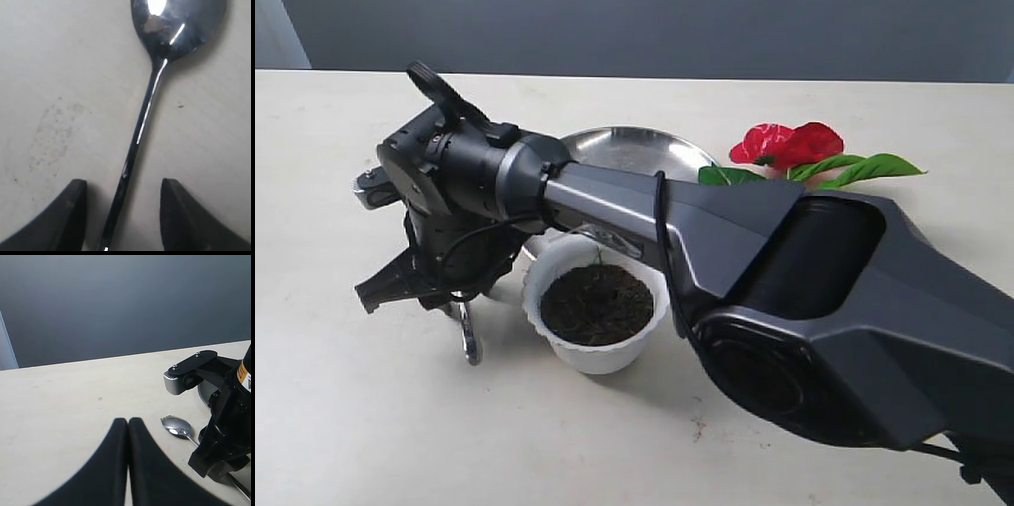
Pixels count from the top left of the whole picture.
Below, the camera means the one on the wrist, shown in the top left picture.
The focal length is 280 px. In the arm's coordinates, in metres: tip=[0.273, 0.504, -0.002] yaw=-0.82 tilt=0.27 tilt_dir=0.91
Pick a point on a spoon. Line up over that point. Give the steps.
Spoon: pixel (141, 122)
Spot straight below the gripper: (124, 197)
Gap right in the image ≈ 0.007 m
Gap up in the image ≈ 0.033 m
Image right, in the arm's axes = (cos(yaw), sin(yaw)) = (cos(-0.82), sin(-0.82)) = (0.682, -0.731)
Image up, in the arm's axes = (-sin(yaw), cos(yaw)) = (0.731, 0.682)
Move = gap right × image right + gap up × image up = 0.007 × (0.682, -0.731) + 0.033 × (0.731, 0.682) = (0.029, 0.017) m
New position = tip + move = (0.273, 0.504) + (0.029, 0.017) = (0.302, 0.521) m
Distance to move = √(0.029² + 0.017²) = 0.034 m
Lined up before moving (within 0.02 m)? 0.034 ≥ 0.02, so no
